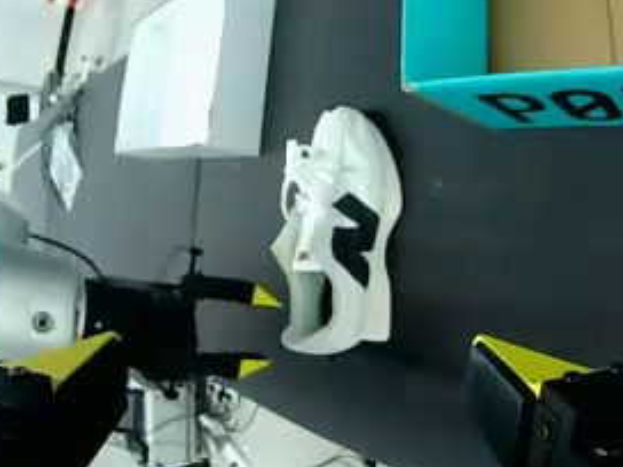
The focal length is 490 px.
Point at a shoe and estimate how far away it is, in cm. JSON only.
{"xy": [344, 188], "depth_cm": 54.0}
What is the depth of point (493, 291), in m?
0.456
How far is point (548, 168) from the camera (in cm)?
42.6
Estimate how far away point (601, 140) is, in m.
0.387
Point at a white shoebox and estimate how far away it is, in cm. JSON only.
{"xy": [195, 74], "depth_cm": 92.6}
